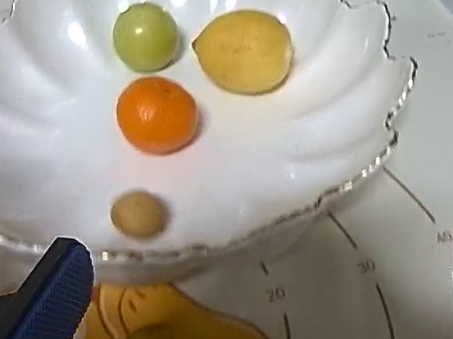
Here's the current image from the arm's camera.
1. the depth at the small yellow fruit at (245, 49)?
approx. 0.311 m
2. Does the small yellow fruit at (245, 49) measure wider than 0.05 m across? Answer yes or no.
yes
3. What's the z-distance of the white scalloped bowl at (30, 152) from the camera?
approx. 0.293 m
